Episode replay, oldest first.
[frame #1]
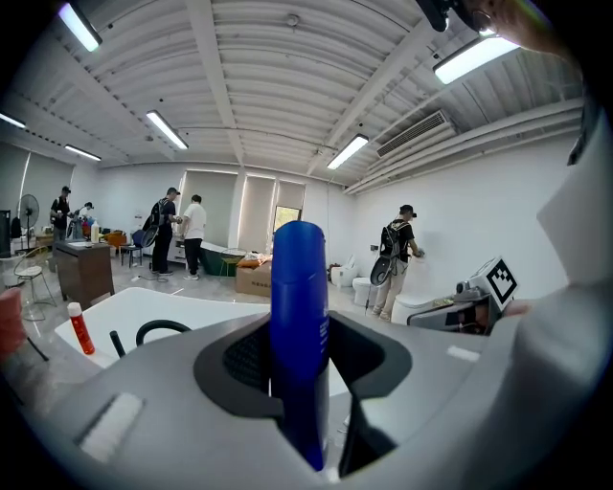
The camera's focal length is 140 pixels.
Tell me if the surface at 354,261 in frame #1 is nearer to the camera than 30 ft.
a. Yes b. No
a

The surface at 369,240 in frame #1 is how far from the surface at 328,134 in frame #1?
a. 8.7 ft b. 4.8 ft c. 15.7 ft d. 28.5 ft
a

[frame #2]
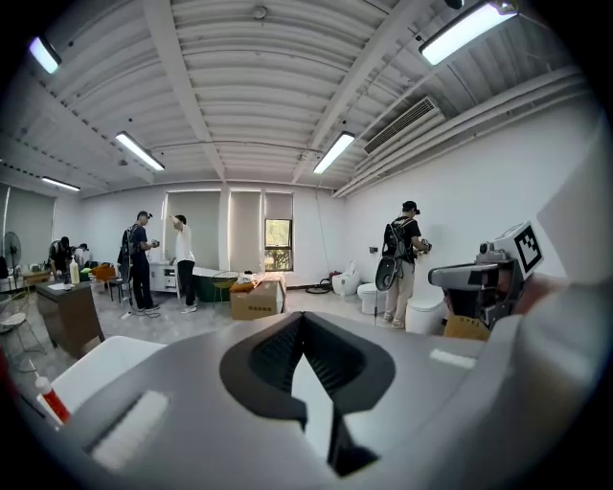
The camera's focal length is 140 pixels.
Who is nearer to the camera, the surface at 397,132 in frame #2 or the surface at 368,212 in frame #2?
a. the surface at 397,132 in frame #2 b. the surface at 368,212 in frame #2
a

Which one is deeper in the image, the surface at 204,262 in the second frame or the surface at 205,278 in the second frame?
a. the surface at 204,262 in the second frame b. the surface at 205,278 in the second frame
a

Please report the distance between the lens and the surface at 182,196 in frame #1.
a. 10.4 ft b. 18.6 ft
a

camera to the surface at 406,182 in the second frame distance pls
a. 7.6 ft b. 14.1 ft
a

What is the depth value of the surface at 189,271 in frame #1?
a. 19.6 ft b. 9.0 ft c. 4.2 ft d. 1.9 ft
b

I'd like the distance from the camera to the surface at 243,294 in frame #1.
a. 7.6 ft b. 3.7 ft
a

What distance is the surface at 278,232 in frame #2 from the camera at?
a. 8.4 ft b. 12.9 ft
b

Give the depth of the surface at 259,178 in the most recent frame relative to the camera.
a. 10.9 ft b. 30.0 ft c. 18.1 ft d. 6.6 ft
a

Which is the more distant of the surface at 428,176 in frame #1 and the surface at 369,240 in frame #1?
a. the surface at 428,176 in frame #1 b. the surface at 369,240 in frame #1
b

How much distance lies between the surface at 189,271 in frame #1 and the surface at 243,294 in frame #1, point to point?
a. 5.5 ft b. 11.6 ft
a

